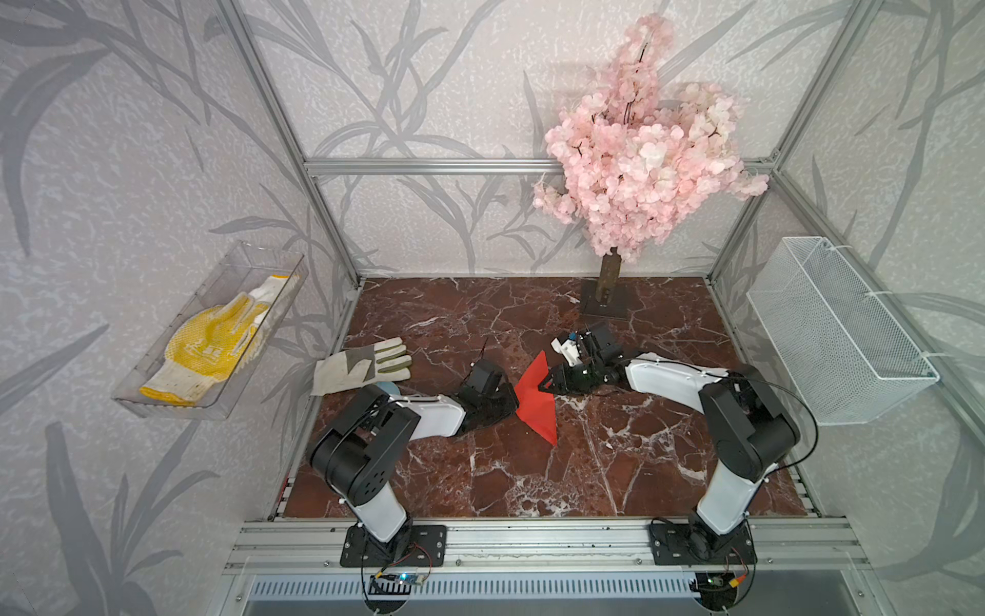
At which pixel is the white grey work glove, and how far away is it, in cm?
(387, 361), 101.9 cm
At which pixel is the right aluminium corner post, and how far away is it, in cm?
(861, 13), 71.6 cm
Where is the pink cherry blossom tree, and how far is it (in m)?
(638, 163), 0.610 m
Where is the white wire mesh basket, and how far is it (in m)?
(845, 351), 0.635 m
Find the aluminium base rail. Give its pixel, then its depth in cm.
(261, 547), 76.9 cm
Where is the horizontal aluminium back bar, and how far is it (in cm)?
(317, 167), 95.4 cm
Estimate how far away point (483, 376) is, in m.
0.747
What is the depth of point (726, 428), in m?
0.492
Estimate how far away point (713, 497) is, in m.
0.615
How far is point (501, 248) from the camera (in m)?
1.191
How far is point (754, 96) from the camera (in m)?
0.854
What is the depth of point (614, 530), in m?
0.780
